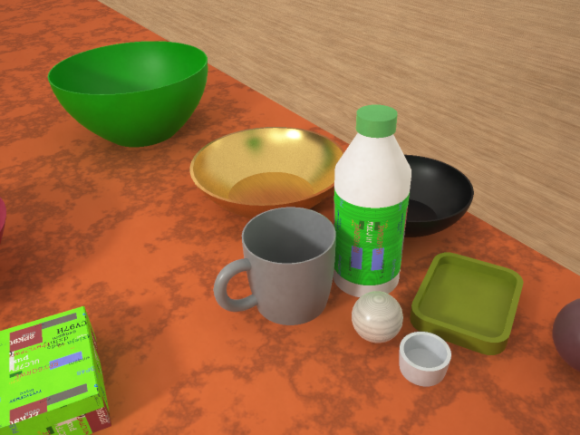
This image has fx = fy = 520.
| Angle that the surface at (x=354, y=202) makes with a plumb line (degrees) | 1 |
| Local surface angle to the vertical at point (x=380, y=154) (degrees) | 29 |
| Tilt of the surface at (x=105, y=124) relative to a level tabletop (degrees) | 63 |
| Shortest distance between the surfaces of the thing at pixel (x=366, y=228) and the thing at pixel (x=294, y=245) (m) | 0.006 |
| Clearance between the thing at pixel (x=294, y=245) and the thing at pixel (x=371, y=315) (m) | 0.025 |
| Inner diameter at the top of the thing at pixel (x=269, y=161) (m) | 0.164 |
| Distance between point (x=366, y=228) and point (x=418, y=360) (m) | 0.106 |
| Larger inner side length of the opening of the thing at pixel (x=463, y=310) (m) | 0.083 |
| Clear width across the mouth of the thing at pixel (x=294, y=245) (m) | 0.072 |
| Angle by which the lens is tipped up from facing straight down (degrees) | 55 |
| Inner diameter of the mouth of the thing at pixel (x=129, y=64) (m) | 0.199 |
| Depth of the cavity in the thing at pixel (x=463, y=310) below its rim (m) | 0.009 |
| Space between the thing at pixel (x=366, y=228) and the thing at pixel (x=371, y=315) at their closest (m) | 0.021 |
